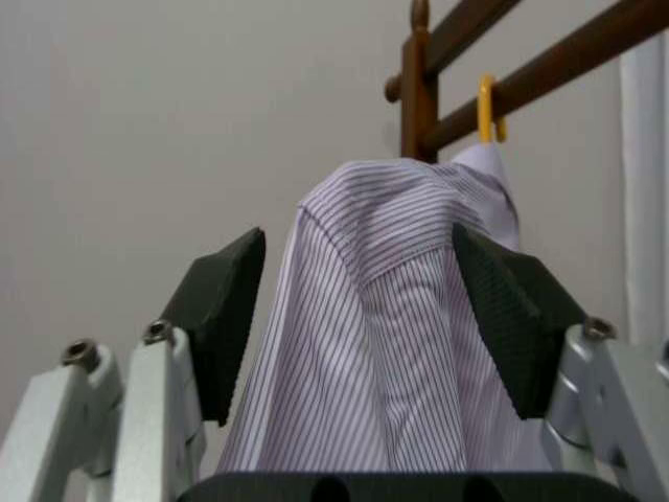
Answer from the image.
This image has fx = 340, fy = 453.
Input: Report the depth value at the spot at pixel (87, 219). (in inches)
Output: Looks like 16.3 inches.
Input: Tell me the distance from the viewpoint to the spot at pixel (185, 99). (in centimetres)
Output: The depth is 43.2 centimetres.
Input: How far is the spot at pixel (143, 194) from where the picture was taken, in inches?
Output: 16.7 inches.
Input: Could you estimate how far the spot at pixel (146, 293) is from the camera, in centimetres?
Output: Close to 42.6 centimetres.
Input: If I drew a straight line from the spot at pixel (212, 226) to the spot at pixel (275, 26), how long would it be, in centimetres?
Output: About 21.8 centimetres, straight-line.
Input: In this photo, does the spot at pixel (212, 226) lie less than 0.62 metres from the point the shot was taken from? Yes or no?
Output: Yes
